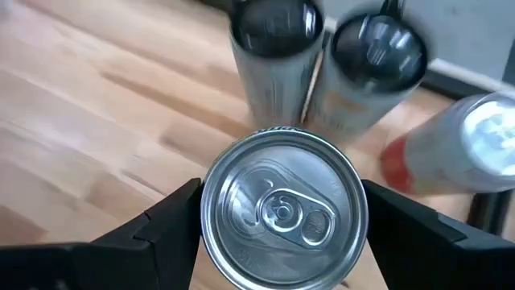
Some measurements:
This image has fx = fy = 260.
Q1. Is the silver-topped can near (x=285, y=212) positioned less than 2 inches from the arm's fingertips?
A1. Yes.

